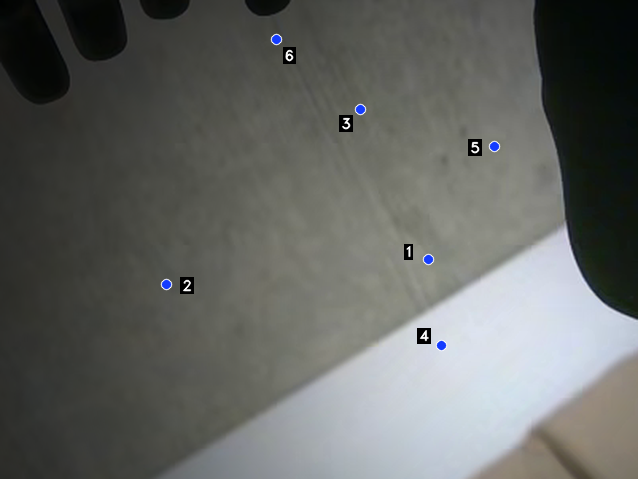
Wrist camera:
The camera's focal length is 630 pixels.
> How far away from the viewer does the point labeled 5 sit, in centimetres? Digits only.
76.2
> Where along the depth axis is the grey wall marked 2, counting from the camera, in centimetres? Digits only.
67.8
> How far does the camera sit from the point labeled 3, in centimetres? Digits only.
70.9
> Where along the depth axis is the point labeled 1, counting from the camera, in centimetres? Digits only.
76.0
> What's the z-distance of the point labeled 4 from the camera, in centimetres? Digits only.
68.6
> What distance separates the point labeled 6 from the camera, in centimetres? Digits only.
67.1
